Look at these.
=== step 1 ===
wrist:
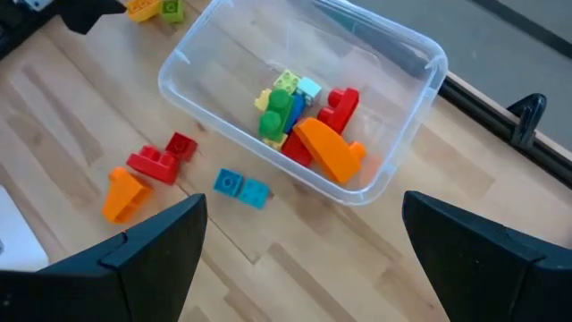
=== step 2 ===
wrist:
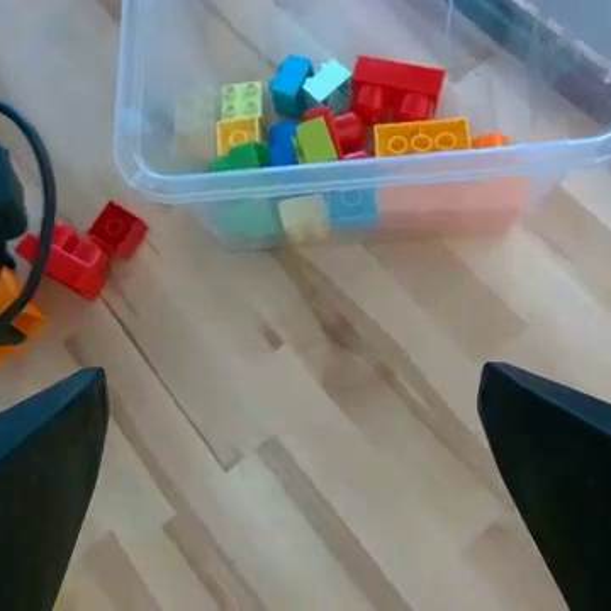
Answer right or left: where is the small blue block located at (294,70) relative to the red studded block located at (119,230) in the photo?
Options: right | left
right
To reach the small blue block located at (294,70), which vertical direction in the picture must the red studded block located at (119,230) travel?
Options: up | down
up
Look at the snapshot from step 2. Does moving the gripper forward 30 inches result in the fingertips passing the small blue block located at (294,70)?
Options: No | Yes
Yes
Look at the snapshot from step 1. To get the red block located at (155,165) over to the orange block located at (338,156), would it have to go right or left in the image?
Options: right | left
right
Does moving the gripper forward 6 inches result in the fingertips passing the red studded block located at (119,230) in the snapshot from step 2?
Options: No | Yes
No
